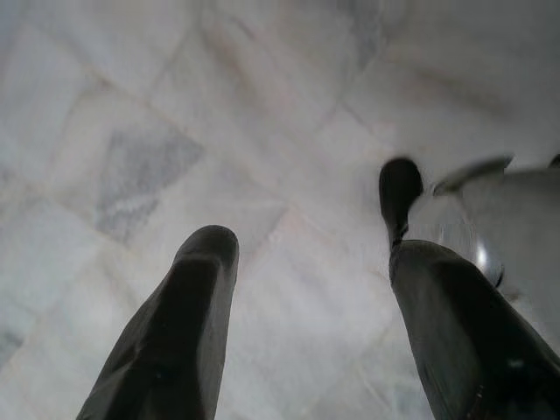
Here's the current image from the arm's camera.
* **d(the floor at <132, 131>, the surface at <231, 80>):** 20.1 cm
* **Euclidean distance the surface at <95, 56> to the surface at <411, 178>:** 58.4 cm
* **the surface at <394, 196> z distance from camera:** 57.4 cm
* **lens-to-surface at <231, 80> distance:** 60.7 cm
